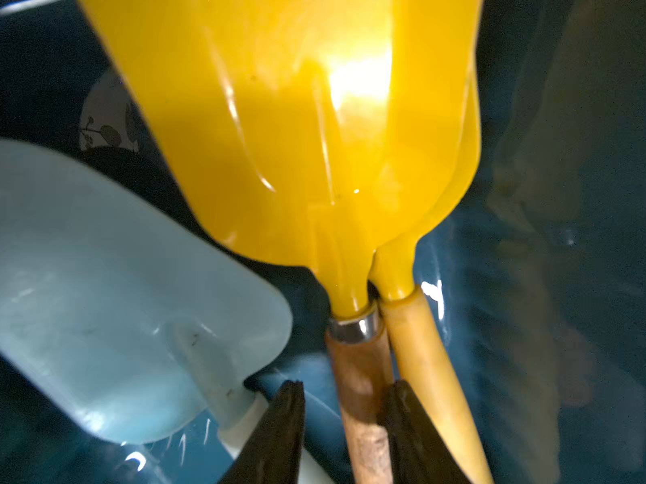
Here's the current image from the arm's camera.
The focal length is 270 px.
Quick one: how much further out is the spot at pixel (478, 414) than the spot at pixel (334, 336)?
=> 31 millimeters.
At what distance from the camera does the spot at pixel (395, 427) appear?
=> 77 millimeters.
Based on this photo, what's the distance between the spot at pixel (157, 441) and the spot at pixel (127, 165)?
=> 95 millimeters.
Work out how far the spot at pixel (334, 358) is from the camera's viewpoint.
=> 85 millimeters.
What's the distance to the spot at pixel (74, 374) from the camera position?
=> 87 millimeters.
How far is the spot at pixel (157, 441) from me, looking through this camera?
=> 108 millimeters.
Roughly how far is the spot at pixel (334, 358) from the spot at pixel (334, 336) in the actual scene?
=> 7 millimeters.
